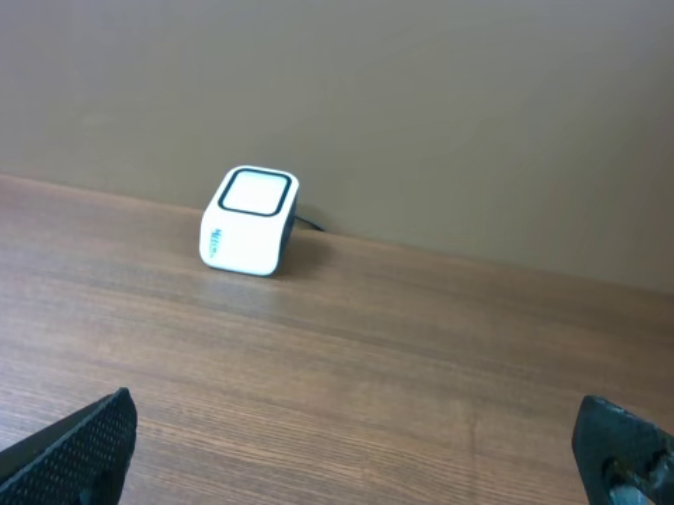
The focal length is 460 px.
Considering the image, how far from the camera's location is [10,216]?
1.895ft

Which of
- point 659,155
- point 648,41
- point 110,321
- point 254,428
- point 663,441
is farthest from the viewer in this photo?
point 659,155

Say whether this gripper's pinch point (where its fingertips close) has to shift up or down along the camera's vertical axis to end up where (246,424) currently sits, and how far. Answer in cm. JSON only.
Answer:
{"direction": "down", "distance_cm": 8.8}

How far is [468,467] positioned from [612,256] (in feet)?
1.398

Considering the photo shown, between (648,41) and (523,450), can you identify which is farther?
(648,41)

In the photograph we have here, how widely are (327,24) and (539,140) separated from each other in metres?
0.294

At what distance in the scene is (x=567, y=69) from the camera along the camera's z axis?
513 mm

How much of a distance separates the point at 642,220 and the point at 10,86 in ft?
2.851

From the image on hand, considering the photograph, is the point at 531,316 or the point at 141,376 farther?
the point at 531,316

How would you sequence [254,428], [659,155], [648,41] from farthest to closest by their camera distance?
1. [659,155]
2. [648,41]
3. [254,428]

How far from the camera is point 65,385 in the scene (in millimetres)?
339

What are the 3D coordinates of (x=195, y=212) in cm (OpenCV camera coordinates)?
(-20.0, -5.7, 65.7)

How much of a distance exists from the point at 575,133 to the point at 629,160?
3.04 inches

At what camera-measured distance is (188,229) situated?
0.607 meters

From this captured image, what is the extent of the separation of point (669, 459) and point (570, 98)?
0.556 m

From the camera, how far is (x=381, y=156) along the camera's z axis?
0.595 meters

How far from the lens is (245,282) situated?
502mm

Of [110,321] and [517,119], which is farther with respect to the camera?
[517,119]

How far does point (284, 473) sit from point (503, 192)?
44.5 centimetres

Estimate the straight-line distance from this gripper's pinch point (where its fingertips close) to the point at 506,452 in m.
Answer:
0.286

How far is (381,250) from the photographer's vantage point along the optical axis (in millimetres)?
621

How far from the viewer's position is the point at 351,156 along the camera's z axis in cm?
60.2

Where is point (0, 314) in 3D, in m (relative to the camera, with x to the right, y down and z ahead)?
(-0.292, 0.054, 0.404)

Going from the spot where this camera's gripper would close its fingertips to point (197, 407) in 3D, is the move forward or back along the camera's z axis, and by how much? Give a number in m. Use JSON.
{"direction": "forward", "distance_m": 0.240}

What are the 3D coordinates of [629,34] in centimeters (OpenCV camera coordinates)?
(32.5, -24.2, 48.7)

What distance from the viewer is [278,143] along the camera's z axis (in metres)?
0.611

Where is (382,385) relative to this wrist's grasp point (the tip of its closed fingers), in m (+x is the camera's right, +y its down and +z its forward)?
(0.035, 0.076, 0.284)
